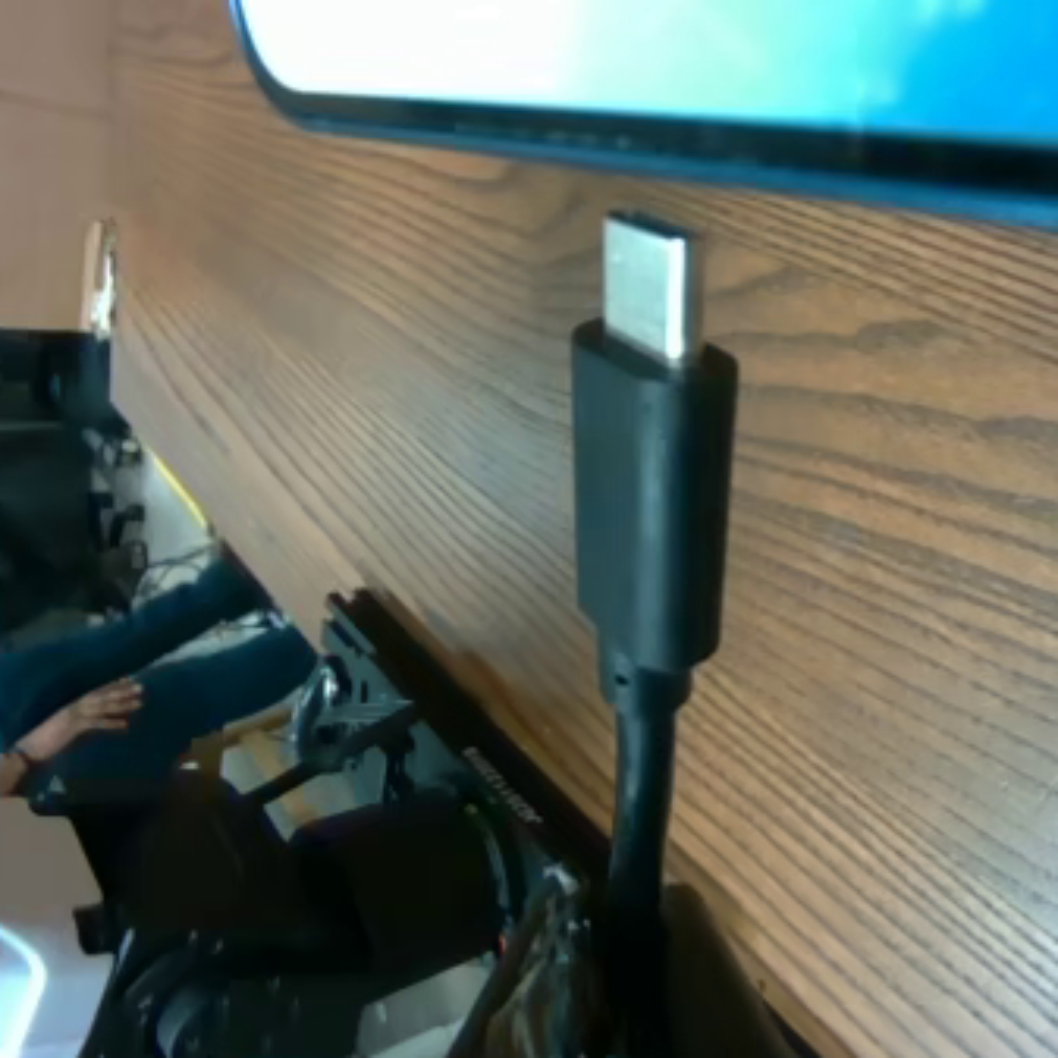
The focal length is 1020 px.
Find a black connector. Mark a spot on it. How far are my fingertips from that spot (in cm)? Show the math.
Where the fingertips would meet: pixel (645, 935), depth ≈ 9.5 cm
Black connector: pixel (651, 378), depth ≈ 7.3 cm
Ahead = object depth - fingertip depth = 7.3 - 9.5 = -2.2 cm
Right of the fingertips ≈ 0.0 cm
Down from the fingertips ≈ -4.8 cm
Total distance = sqrt(ahead^2 + right^2 + down^2) = sqrt((-2.2)^2 + 0.0^2 + (-4.8)^2) = 5.3 cm
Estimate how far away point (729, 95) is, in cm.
3.8
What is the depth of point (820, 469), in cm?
27.3
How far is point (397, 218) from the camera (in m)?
0.417
